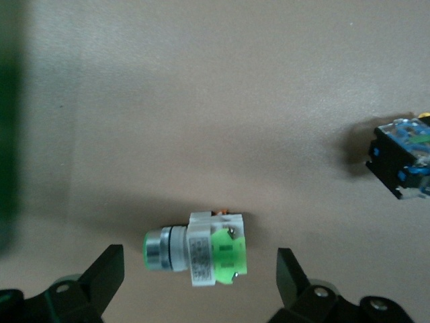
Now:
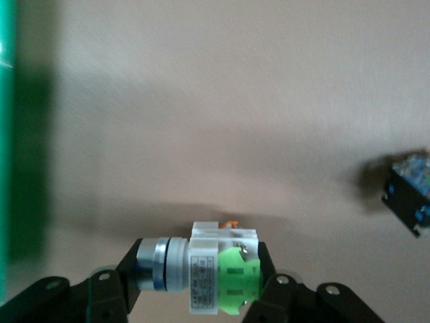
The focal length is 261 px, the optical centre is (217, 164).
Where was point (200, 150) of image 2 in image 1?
[182, 105]
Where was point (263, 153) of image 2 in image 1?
[247, 111]
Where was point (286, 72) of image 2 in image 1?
[275, 24]
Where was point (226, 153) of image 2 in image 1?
[209, 110]
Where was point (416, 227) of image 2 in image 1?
[399, 188]
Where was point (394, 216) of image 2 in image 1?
[378, 182]
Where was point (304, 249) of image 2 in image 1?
[287, 213]
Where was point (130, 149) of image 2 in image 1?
[108, 101]
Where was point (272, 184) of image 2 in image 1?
[256, 145]
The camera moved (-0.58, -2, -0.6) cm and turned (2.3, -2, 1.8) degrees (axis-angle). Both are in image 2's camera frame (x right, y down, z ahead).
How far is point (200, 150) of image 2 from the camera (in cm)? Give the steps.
Match in image 1: (182, 105)
Lens distortion: small
Without the rotation = (182, 105) rotated by (-2.3, 2, -1.8) degrees = (190, 117)
Disparity in y = 117 - 150 = -33 px
Pixels from centre = 117 - 164 = -47 px
Depth = (focal length * move down - pixels from centre * move ahead) / disparity = (261 * (-2) - (-47) * (-0.6)) / (-33) = (-522 - 28.2) / (-33) = -550.2 / (-33) = 16.7 cm
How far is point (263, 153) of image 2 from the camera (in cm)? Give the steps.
Match in image 1: (247, 111)
Lens distortion: small
Without the rotation = (247, 111) rotated by (-2.3, 2, -1.8) degrees = (255, 121)
Disparity in y = 121 - 153 = -32 px
Pixels from centre = 121 - 164 = -43 px
Depth = (focal length * move down - pixels from centre * move ahead) / disparity = (261 * (-2) - (-43) * (-0.6)) / (-32) = (-522 - 25.8) / (-32) = -547.8 / (-32) = 17.1 cm
